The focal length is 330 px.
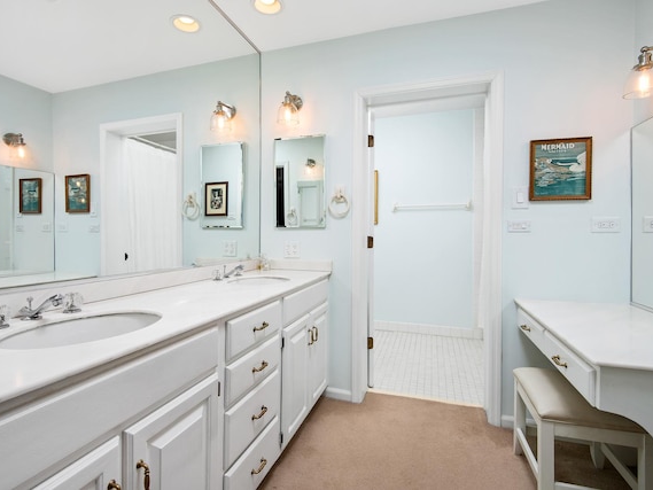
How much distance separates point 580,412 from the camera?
4.27 ft

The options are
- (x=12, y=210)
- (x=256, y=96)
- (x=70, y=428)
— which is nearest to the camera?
(x=70, y=428)

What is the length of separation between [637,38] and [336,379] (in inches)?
102

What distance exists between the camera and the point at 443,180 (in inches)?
143

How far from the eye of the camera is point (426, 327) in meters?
3.71

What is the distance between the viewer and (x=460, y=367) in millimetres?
2802

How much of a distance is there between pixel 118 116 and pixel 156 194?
1.26ft

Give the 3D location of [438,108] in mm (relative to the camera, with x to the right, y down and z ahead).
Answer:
(836, -1018, 2494)

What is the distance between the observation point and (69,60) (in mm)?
1215

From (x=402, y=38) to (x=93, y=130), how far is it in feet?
6.08

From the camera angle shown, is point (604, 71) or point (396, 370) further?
point (396, 370)

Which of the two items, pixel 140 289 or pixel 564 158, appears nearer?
pixel 140 289

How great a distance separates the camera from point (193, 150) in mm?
1912

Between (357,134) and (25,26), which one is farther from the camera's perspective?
(357,134)

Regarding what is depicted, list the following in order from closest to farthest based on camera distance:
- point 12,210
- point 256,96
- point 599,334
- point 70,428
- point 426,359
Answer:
point 70,428 → point 12,210 → point 599,334 → point 256,96 → point 426,359

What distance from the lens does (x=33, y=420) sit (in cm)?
57

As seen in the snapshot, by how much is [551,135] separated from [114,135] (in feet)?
7.27

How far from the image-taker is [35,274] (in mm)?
1113

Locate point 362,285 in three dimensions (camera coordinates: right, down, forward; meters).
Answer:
(0.24, 0.27, 2.24)

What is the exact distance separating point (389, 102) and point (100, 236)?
1.89 metres

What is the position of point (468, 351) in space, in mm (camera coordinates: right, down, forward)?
(1351, 1017, 3188)

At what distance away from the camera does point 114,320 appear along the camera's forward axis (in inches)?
44.9

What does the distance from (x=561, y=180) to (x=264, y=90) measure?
2004 millimetres
